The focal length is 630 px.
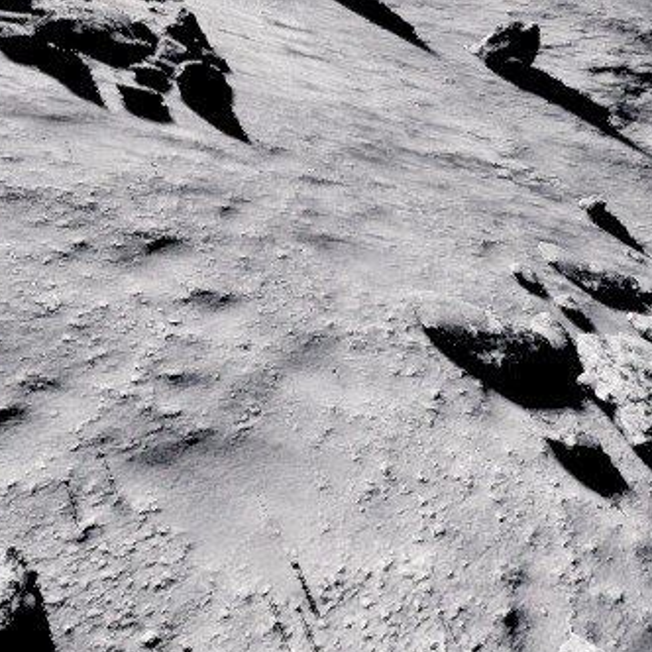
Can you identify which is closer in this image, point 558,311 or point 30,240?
point 30,240

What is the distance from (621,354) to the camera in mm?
8696

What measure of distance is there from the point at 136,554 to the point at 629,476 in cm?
520

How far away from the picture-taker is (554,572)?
5.65m

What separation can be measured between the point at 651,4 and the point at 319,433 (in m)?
55.1

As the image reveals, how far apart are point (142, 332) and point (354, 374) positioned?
212 cm

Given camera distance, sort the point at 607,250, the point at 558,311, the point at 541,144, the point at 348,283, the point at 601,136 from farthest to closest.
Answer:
the point at 601,136
the point at 541,144
the point at 607,250
the point at 558,311
the point at 348,283

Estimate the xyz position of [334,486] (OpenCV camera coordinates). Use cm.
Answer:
(11, 128, 564)

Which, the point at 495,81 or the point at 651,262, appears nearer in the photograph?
the point at 651,262

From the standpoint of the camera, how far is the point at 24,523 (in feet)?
15.4

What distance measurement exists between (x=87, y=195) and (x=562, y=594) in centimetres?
651

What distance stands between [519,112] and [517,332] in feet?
52.0

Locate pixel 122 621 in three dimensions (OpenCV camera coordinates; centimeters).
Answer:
(-119, 172, 444)

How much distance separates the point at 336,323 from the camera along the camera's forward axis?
7.45 meters

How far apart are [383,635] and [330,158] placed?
8669mm

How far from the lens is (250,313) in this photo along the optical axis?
277 inches

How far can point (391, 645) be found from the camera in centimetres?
478

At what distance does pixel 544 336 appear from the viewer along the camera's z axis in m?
8.42

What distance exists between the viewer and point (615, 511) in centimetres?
651

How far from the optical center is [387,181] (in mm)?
11799

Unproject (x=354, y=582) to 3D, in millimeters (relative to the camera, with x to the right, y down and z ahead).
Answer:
(251, 1815, 5066)

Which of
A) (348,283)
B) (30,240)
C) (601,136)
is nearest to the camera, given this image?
(30,240)

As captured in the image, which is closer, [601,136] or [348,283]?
[348,283]
